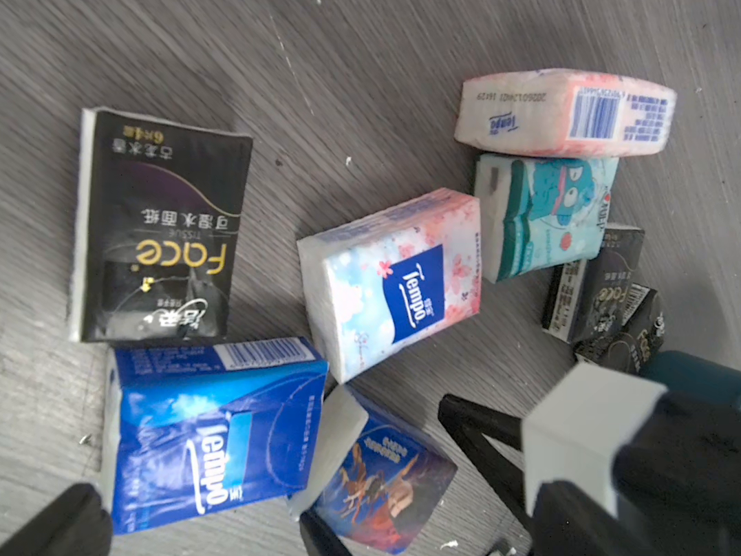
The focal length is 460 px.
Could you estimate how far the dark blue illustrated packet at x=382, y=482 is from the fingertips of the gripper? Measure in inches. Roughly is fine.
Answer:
~4 inches
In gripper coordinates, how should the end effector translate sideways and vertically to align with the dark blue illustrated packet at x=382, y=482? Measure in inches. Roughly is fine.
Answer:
right by 1 inch; down by 3 inches
